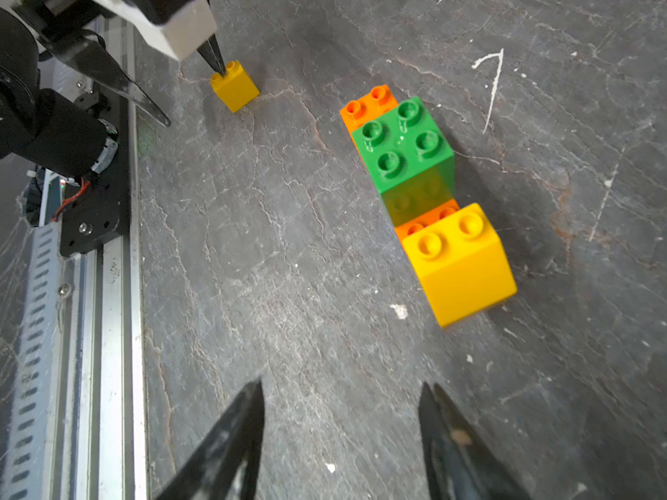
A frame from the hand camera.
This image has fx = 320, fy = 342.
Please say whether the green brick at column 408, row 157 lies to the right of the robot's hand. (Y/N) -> Y
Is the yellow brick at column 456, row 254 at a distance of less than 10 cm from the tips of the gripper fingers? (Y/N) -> Y
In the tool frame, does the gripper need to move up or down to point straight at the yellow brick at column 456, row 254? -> up
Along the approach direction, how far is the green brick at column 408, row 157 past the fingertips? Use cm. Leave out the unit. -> 6.0
